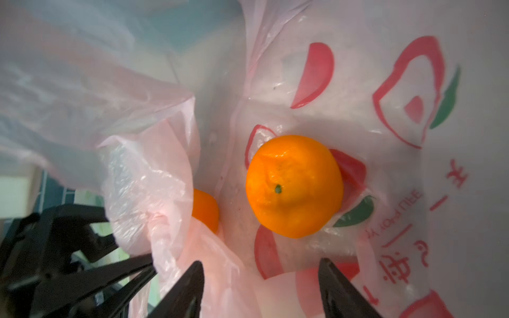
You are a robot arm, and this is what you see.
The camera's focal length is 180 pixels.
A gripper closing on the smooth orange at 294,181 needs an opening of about 6.8 cm.
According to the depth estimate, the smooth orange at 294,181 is 12.0 cm from the camera.
